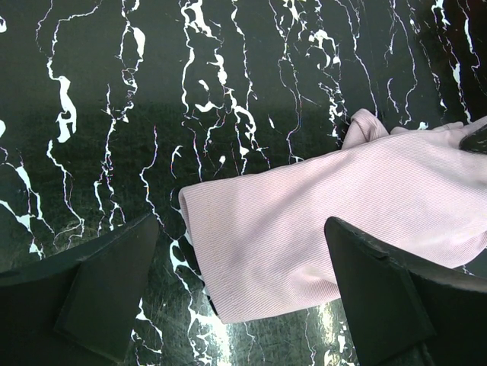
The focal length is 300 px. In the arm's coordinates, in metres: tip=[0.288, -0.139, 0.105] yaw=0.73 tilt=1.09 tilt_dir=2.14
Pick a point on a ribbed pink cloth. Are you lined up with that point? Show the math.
Ribbed pink cloth: at (406, 187)
Spot straight below the gripper: (207, 231)
Offset right in the image ~ 0.173 m
Offset up in the image ~ 0.041 m
Image right, in the arm's axes = (cos(yaw), sin(yaw)) = (cos(0.73), sin(0.73)) = (0.745, 0.667)
Image up, in the arm's axes = (-sin(yaw), cos(yaw)) = (-0.667, 0.745)
Move = offset right * image right + offset up * image up = 0.173 * (0.745, 0.667) + 0.041 * (-0.667, 0.745) = (0.102, 0.146) m
New position = tip + move = (0.288, -0.139) + (0.102, 0.146) = (0.390, 0.007) m
Length of the move = sqrt(0.102**2 + 0.146**2) = 0.178 m
Lined up (within 0.02 m)? 0.178 >= 0.02, so no
